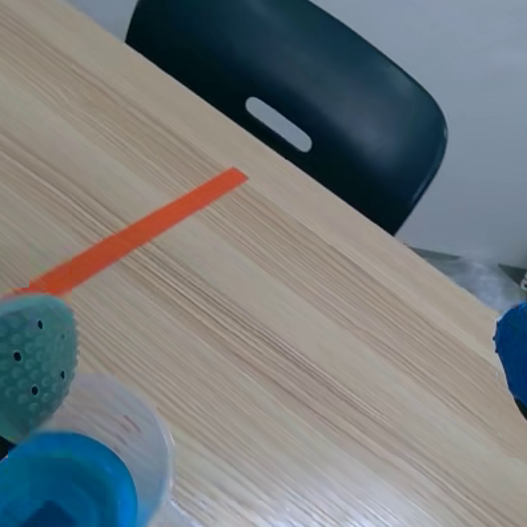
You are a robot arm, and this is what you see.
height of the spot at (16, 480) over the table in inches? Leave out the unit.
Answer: 0.7
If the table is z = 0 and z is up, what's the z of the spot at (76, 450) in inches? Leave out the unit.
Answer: 1.2
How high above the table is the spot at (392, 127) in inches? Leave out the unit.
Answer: 1.5
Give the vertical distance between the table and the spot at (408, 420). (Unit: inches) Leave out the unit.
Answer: 0.0
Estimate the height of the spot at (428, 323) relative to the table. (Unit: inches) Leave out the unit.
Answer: 0.0
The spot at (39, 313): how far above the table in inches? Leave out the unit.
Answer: 8.1
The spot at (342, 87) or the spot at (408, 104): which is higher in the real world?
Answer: spot at (408, 104)
